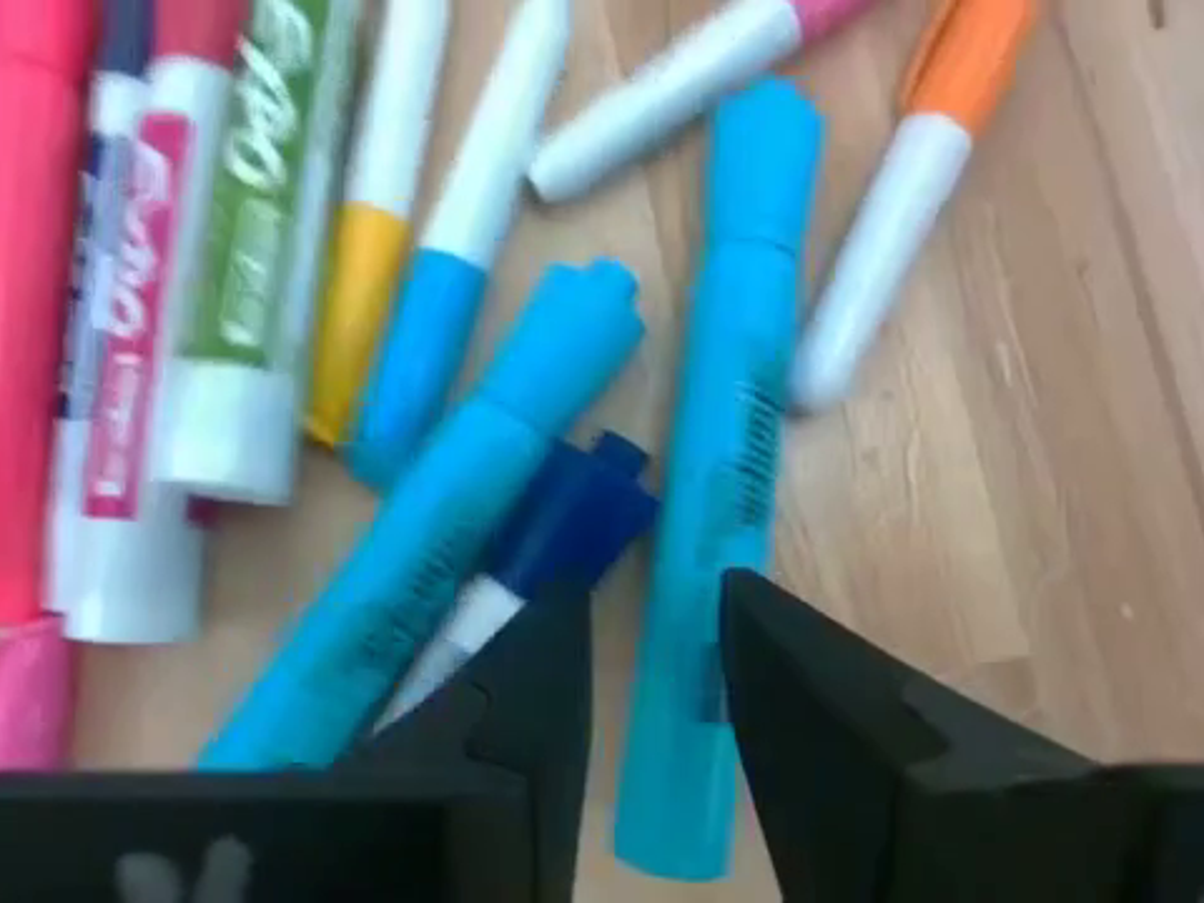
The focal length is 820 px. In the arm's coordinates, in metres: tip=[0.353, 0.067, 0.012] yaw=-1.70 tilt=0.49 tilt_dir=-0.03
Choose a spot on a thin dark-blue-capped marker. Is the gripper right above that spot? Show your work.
Thin dark-blue-capped marker: at (575, 522)
Where the gripper would land: (654, 593)
Offset right in the image ≈ -0.011 m
Offset up in the image ≈ 0.010 m
Image right, in the arm's axes = (cos(yaw), sin(yaw)) = (cos(-1.70), sin(-1.70)) = (-0.129, -0.992)
Image up, in the arm's axes = (-sin(yaw), cos(yaw)) = (0.992, -0.129)
Move = offset right × image right + offset up × image up = -0.011 × (-0.129, -0.992) + 0.010 × (0.992, -0.129) = (0.011, 0.010) m
New position = tip + move = (0.353, 0.067) + (0.011, 0.010) = (0.364, 0.077) m
Length of the move = √(0.011² + 0.010²) = 0.015 m
Lined up (within 0.02 m)? 0.015 < 0.02, so yes
